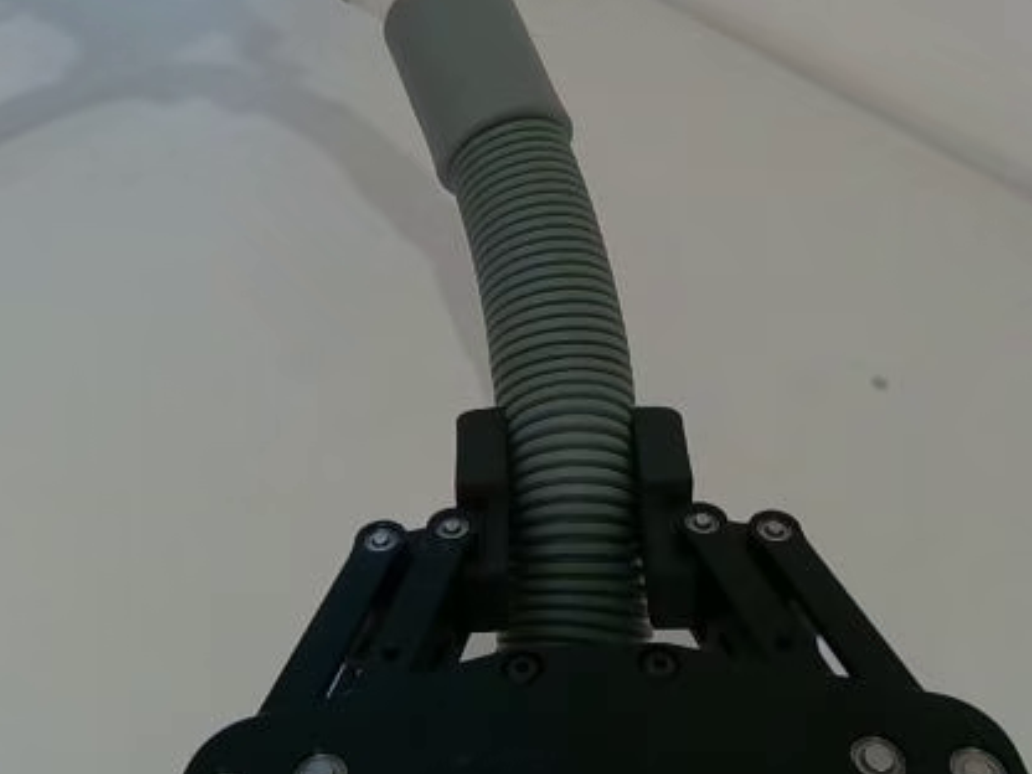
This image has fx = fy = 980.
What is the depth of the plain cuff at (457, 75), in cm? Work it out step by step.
Real size ≈ 2.7 cm
Edges: (409, 98), (530, 41)
Size in the image = √((530 - 409)² + (98 - 41)²) = 134 px
Depth = focal length · real size / size in the image = 980 · 2.7 / 134 = 19.7 cm
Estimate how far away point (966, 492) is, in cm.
30.2
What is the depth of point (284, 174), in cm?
38.9
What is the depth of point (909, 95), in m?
0.45
